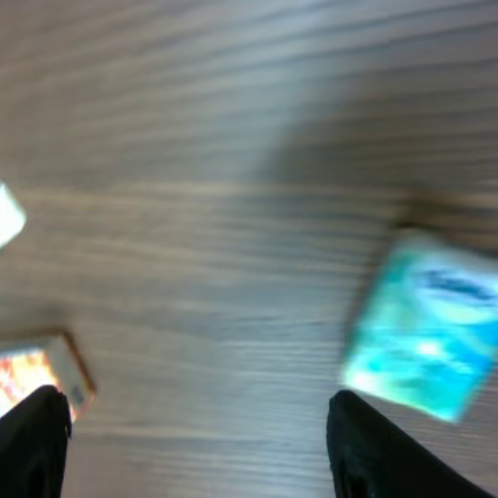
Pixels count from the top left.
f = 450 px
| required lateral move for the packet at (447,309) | Right. |
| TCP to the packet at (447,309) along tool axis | 8.6 centimetres. |
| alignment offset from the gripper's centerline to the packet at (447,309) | Right by 9.9 centimetres, down by 2.9 centimetres. |
